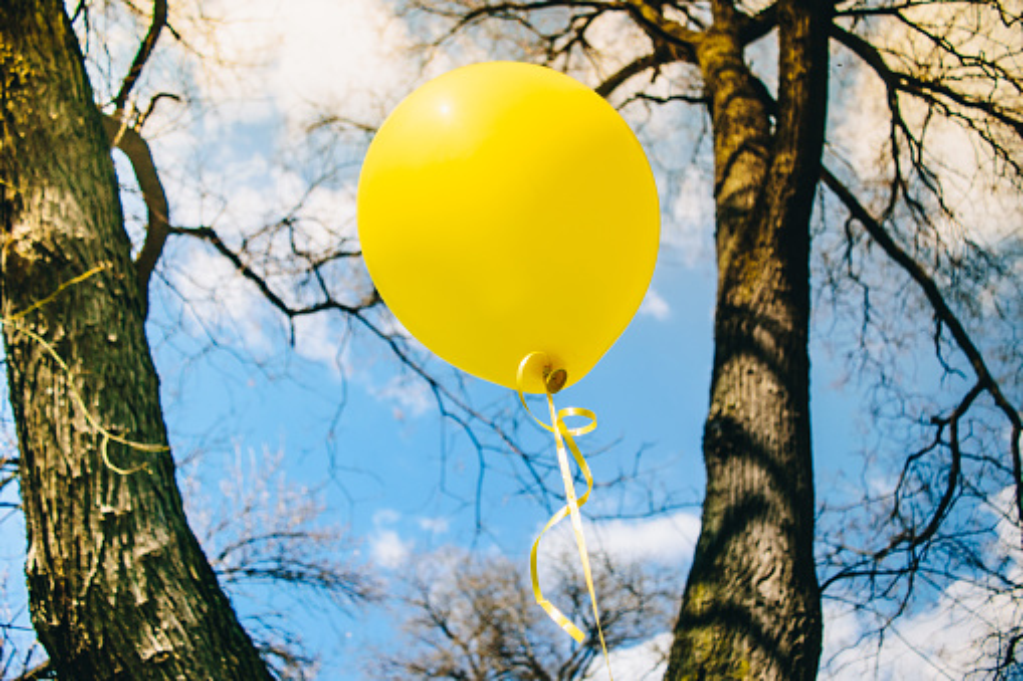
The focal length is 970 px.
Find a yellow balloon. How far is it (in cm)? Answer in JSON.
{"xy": [507, 219], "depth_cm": 82.4}
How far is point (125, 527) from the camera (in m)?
0.928
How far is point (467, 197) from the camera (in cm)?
82.4
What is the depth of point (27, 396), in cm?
98.3
